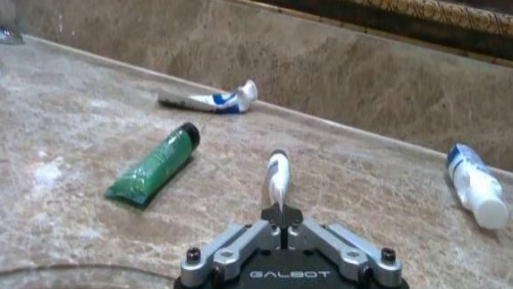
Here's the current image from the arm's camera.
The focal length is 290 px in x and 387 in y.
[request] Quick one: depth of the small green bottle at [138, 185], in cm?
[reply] 22.4
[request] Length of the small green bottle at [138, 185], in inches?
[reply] 3.7
